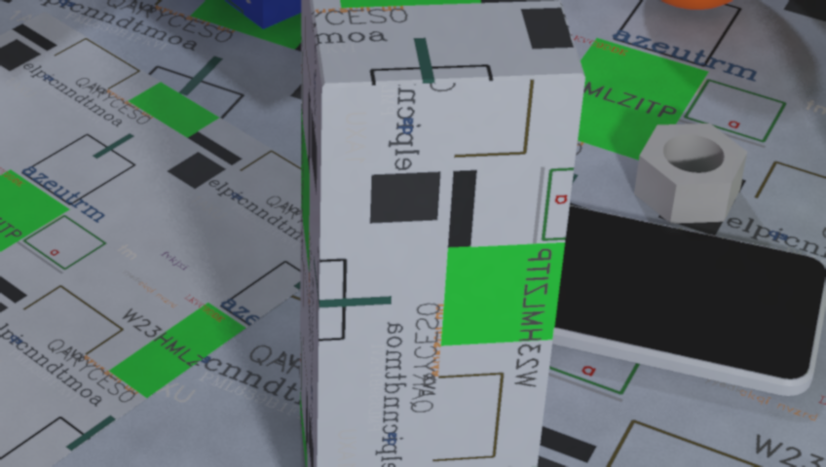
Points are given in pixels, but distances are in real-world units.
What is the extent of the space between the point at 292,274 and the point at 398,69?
239 millimetres

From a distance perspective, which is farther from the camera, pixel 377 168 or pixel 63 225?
pixel 63 225

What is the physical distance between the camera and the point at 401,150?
20.93 inches

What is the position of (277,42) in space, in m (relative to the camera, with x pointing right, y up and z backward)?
(-0.060, 0.085, -0.864)

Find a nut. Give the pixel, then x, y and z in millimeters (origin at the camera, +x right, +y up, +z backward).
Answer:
[690, 173], at (110, 24, -773)

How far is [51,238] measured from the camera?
29.84 inches

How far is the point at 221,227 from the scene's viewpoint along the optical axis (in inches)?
30.21

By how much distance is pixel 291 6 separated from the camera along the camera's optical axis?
0.874 metres

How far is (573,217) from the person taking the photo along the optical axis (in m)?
0.768

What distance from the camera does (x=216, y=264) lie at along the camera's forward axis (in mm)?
751

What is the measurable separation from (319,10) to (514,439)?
0.159 metres

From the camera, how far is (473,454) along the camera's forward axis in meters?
0.617

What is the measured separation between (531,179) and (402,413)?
97mm

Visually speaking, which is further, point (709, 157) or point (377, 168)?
point (709, 157)

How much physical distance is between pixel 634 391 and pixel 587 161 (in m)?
0.133

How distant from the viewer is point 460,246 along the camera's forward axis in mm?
558

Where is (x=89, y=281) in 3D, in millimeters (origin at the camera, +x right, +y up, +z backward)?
(-123, -18, -740)

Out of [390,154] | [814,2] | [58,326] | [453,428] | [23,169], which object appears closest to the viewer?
[390,154]
